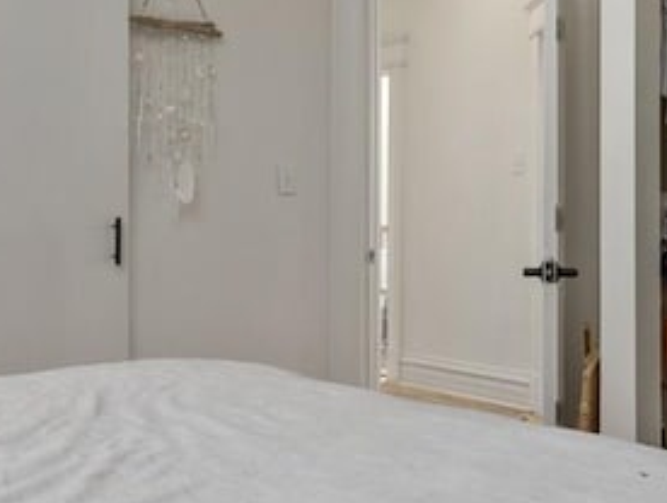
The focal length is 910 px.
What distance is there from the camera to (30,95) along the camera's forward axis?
2.79 m

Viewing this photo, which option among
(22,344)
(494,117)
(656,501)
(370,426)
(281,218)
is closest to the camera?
(656,501)

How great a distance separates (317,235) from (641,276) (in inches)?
61.9

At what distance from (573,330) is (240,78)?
1499 mm

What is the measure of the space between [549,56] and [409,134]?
272 cm

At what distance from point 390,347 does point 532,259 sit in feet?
4.15

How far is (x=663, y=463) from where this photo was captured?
3.30 feet

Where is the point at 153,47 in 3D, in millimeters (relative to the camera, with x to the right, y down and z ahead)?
(-578, -673, 3102)

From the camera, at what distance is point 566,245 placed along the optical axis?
325 cm

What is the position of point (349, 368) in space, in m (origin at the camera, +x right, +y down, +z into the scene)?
(0.07, 0.45, 3.58)

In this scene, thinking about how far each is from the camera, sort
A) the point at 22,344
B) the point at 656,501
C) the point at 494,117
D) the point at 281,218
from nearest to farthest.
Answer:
the point at 656,501 → the point at 22,344 → the point at 281,218 → the point at 494,117

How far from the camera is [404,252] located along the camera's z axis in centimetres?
529

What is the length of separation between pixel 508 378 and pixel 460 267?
0.67 meters

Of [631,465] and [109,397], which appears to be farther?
[109,397]

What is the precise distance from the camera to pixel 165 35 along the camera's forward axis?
312cm

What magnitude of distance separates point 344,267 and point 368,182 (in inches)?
13.4

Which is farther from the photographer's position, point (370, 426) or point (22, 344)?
point (22, 344)

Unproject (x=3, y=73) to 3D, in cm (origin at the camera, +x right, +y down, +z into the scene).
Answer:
(-92, -51, 274)

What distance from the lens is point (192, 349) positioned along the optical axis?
10.6 ft

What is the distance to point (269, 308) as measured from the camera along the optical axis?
342 cm

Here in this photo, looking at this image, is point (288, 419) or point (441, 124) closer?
point (288, 419)

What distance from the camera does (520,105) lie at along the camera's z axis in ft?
15.2

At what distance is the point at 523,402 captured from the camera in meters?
4.61
